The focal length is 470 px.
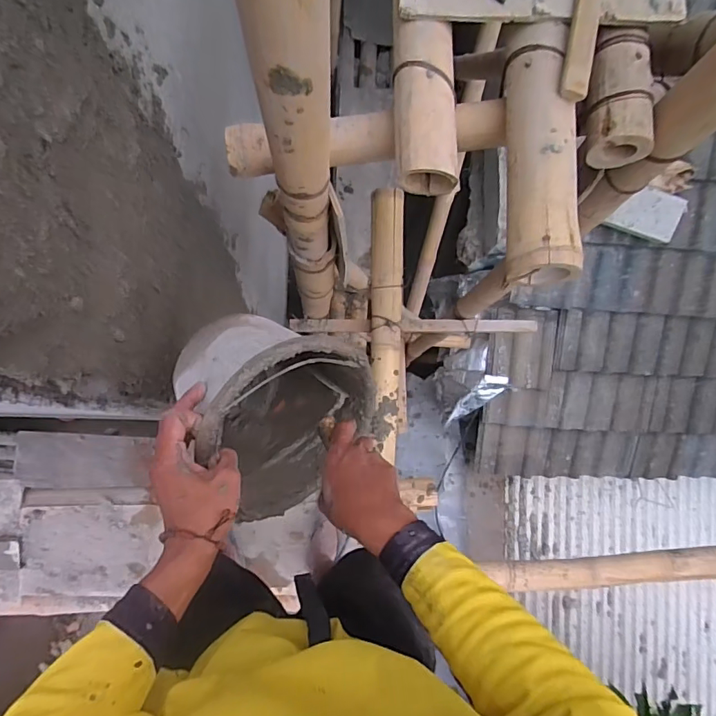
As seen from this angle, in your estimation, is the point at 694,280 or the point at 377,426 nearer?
the point at 377,426

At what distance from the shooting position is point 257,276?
1.402m

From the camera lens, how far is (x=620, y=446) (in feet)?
7.834

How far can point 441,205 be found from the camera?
205.7cm

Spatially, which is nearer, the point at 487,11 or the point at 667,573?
the point at 487,11

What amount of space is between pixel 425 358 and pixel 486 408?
45.4 centimetres

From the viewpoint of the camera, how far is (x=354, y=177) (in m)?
2.363

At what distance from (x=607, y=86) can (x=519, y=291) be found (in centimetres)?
171.6

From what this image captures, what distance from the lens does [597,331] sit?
226.8cm

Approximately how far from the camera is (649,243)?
212.2 cm

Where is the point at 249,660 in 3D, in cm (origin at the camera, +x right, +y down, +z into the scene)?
(-9.2, 25.8, 40.5)

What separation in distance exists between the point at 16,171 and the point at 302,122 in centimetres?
22.3

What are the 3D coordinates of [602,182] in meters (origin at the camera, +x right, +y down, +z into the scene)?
(0.353, -0.253, 0.684)

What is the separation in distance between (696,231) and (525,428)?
1208 millimetres

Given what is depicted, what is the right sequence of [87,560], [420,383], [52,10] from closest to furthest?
[52,10] → [87,560] → [420,383]

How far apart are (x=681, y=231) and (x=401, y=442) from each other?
5.578ft

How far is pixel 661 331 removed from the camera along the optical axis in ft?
7.343

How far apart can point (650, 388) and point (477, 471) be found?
93.7cm

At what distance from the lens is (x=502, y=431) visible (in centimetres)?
240.3

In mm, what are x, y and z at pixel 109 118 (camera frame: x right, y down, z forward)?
(-243, -234, 463)

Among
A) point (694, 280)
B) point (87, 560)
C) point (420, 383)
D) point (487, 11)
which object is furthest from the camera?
point (420, 383)

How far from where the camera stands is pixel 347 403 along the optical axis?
2.018 ft

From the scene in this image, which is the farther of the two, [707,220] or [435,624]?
[707,220]
